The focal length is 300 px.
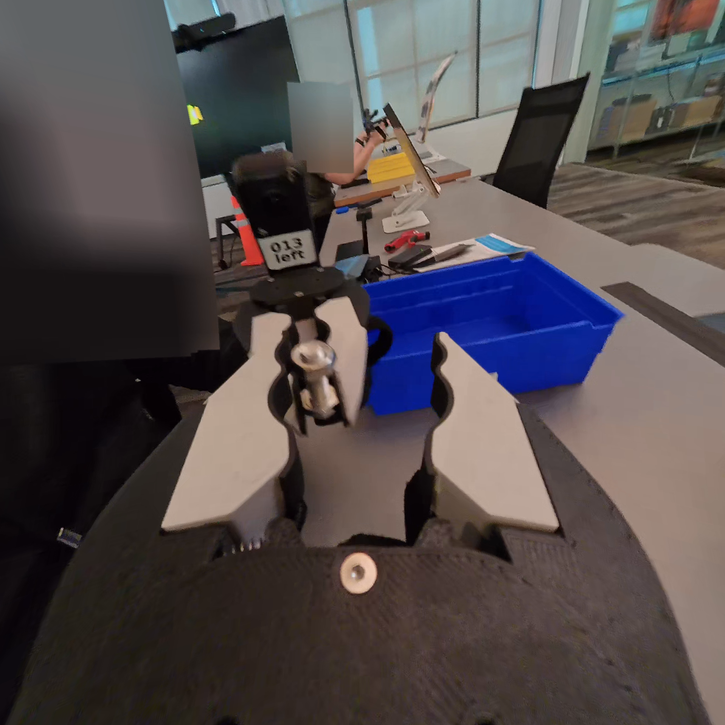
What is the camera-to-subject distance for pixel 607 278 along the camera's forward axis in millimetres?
561

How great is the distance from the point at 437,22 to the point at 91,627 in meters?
5.57

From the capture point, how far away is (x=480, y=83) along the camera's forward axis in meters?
4.01

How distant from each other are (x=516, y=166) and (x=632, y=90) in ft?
12.98

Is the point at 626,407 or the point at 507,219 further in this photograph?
the point at 507,219

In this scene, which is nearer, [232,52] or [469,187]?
[469,187]

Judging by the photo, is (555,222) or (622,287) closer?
(622,287)

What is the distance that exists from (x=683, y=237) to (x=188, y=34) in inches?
159.79

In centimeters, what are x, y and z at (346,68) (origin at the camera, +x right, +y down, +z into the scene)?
(-20.0, -372.8, 387.0)

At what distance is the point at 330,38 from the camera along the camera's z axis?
146.03 inches

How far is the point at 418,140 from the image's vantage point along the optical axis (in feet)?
6.61

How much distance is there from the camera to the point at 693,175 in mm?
2757

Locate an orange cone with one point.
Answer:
[246,230]

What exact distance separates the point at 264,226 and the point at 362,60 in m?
5.19

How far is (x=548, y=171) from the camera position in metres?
1.23

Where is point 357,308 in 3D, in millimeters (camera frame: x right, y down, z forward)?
(-3, -36, 203)

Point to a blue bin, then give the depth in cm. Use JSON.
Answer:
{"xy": [511, 336], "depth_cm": 32.0}

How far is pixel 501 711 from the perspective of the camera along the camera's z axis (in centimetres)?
3.7

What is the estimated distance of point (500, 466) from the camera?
7.2 centimetres
